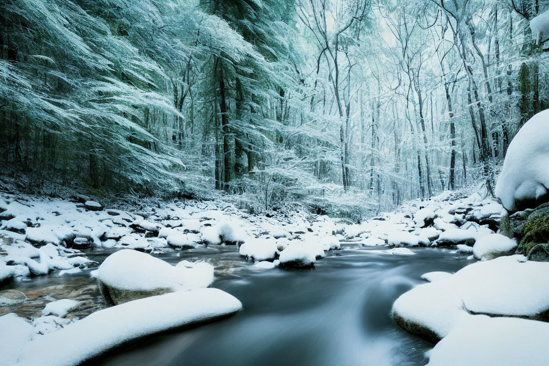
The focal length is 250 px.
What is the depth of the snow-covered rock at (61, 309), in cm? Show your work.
Edges: (45, 304), (80, 304)
Real size ≈ 29.9 cm
Apparent size = 80 − 45 = 35 px
Depth = focal length × real size / apparent size = 250 × 29.9 / 35 = 213.6 cm
